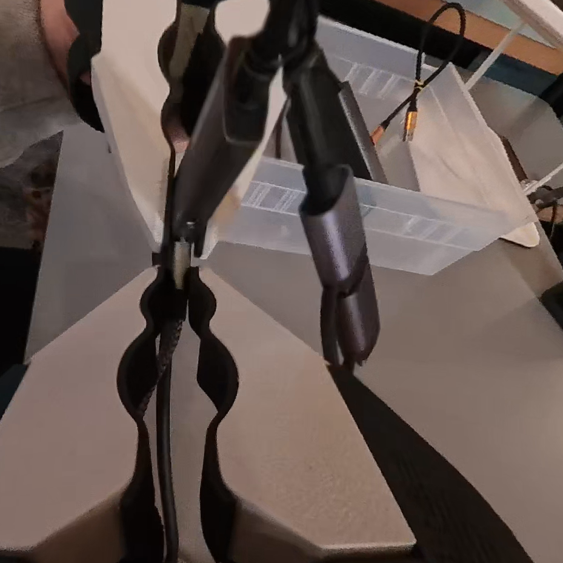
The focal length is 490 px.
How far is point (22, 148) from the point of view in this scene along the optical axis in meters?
0.28

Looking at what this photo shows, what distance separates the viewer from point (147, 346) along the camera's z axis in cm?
9.9

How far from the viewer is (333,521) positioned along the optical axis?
68 mm

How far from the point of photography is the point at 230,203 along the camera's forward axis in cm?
14.9

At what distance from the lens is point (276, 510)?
68 millimetres

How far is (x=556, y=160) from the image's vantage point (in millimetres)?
831

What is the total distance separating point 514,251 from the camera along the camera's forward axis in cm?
62.9

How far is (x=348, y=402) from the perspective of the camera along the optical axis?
90 mm

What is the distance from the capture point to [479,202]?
1.662ft
